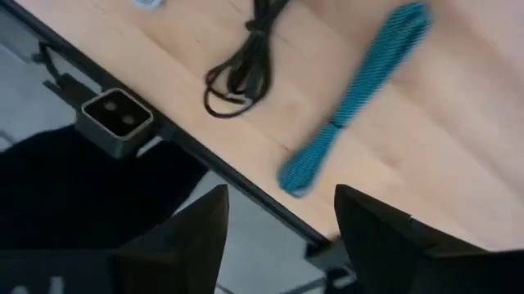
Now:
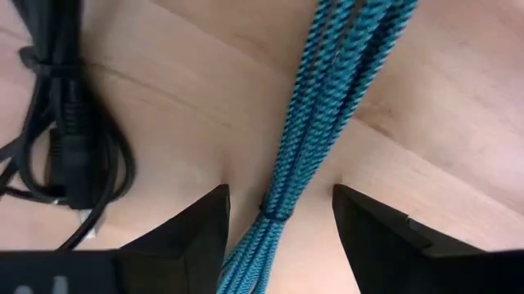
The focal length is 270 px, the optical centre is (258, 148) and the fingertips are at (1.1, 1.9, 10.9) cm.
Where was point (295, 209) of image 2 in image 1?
[351, 125]
